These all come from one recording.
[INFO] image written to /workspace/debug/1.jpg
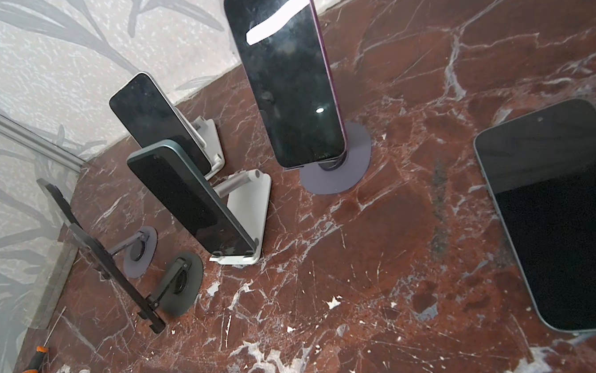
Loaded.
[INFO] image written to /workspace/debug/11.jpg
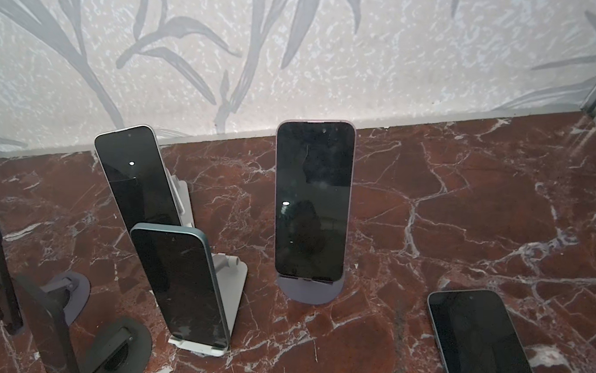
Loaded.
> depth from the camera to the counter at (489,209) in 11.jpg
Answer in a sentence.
Judging by eye, the counter at (489,209) in 11.jpg is 41.2 centimeters from the camera.
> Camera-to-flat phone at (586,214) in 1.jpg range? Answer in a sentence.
The flat phone at (586,214) in 1.jpg sits 22.1 centimeters from the camera.
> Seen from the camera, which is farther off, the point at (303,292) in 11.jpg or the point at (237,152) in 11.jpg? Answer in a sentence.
Of the point at (303,292) in 11.jpg and the point at (237,152) in 11.jpg, the one farther from the camera is the point at (237,152) in 11.jpg.
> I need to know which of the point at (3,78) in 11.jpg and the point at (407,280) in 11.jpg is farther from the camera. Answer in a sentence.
Of the point at (3,78) in 11.jpg and the point at (407,280) in 11.jpg, the more distant from the viewpoint is the point at (3,78) in 11.jpg.
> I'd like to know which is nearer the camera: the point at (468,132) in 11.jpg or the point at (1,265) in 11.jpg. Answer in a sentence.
Comparing the point at (468,132) in 11.jpg with the point at (1,265) in 11.jpg, the nearer to the camera is the point at (1,265) in 11.jpg.
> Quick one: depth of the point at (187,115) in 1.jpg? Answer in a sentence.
The point at (187,115) in 1.jpg sits 56.5 centimeters from the camera.
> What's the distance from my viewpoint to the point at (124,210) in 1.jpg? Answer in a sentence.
The point at (124,210) in 1.jpg sits 54.4 centimeters from the camera.
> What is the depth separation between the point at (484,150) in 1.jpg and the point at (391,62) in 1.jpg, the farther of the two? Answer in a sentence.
Compared with the point at (484,150) in 1.jpg, the point at (391,62) in 1.jpg is farther from the lens by 10.3 centimeters.
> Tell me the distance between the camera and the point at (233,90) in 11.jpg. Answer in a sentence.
The point at (233,90) in 11.jpg has a depth from the camera of 53.0 centimeters.
